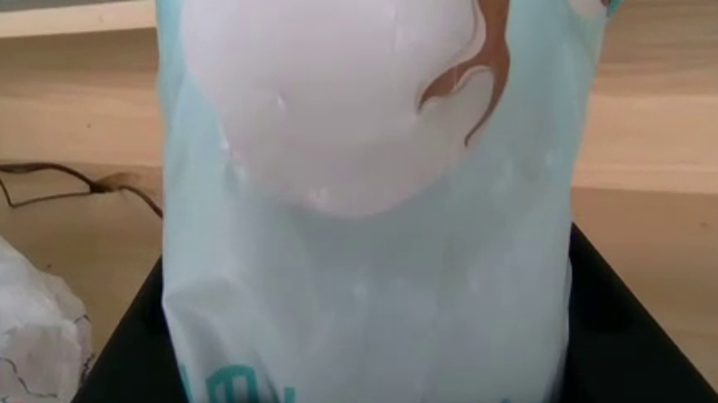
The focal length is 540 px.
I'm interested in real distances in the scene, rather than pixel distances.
The direct distance between pixel <95, 286> and pixel <32, 387> works out to one hundred twenty millimetres.
Measured from the camera, pixel <32, 387> is two hundred forty-seven millimetres away.
The camera depth at pixel <632, 53> is three hundred fifty-seven millimetres.
In this image, the depth of pixel <95, 286> is roughly three hundred sixty millimetres.
In this image, pixel <78, 198> is behind pixel <665, 60> by roughly one hundred thirty-four millimetres.
Along the camera's viewing axis, pixel <703, 236> is three hundred forty-one millimetres out.
